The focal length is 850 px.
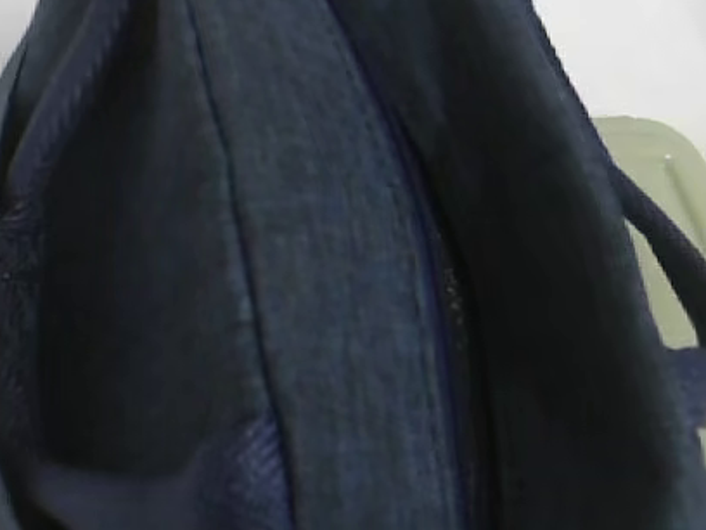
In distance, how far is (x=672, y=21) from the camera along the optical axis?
0.522 m

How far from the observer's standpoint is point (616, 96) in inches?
18.74

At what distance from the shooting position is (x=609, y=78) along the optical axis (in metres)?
0.481

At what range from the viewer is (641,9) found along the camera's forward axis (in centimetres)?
51.8

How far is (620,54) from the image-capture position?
1.619 ft

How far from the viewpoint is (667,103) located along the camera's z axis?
0.487 meters

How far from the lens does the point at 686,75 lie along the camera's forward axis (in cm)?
50.4
